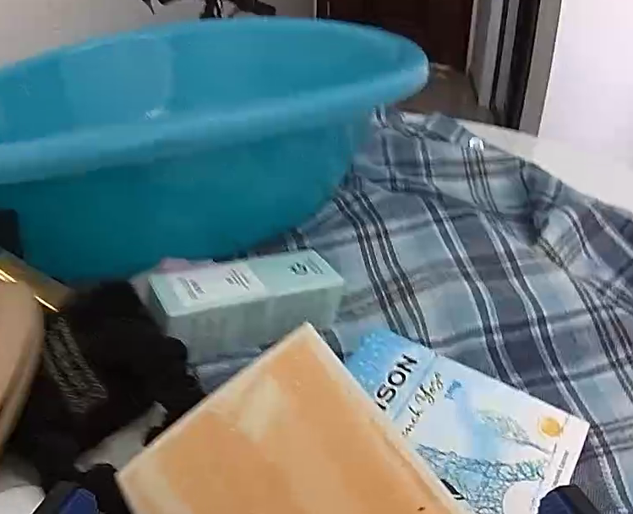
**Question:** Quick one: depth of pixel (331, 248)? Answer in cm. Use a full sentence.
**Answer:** Seen from the camera, pixel (331, 248) lies at a depth of 26.5 centimetres.

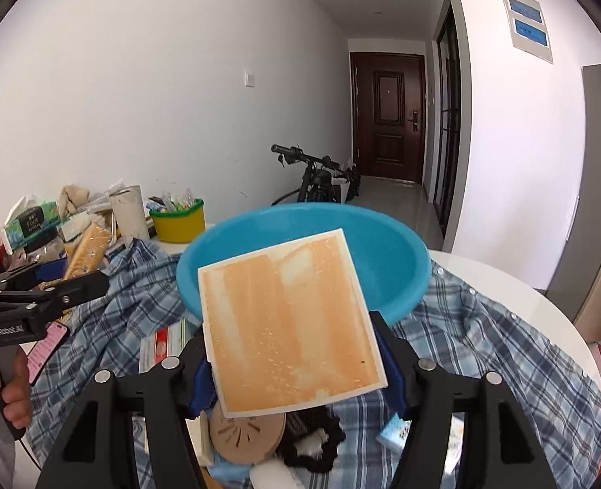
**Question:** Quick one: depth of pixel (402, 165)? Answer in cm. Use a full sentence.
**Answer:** Seen from the camera, pixel (402, 165) lies at a depth of 375.8 centimetres.

